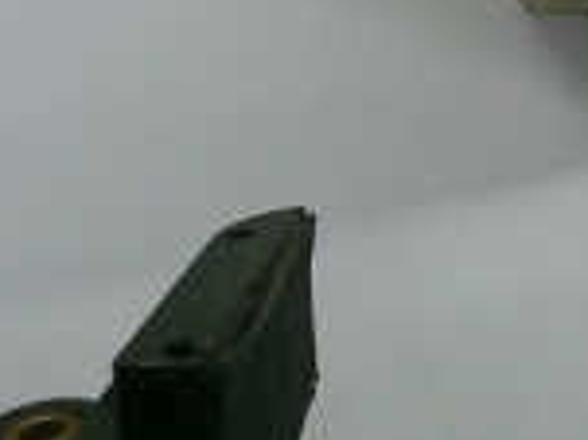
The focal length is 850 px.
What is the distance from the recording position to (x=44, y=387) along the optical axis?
182 mm

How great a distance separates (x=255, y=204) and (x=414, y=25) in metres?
0.097

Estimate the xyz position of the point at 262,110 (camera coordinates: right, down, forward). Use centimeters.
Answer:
(-0.7, -3.0, 24.2)

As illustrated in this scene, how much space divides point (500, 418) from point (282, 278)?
107 mm

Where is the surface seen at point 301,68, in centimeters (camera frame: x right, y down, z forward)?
(0.3, -4.5, 25.6)

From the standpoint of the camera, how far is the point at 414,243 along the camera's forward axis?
211mm

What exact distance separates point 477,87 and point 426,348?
0.100m

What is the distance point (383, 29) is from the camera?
0.898 ft

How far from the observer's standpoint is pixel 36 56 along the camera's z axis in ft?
0.831

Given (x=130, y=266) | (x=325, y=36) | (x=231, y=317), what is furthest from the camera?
(x=325, y=36)

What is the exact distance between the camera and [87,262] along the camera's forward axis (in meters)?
0.204

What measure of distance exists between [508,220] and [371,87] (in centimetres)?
6.2

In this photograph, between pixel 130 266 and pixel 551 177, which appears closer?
pixel 130 266

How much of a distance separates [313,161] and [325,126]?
0.015m

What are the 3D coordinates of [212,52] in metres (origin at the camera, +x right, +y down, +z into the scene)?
(-0.023, -0.050, 0.259)

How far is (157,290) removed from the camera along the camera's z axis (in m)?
0.199

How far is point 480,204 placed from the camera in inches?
8.72

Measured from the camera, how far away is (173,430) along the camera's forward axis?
73 millimetres

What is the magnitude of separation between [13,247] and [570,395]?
0.129 m

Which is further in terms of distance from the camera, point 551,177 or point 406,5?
point 406,5

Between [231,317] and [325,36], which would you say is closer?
[231,317]

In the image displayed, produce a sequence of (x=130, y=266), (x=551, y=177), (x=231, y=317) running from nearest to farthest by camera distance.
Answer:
(x=231, y=317)
(x=130, y=266)
(x=551, y=177)

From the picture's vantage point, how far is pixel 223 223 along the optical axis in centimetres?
21.3
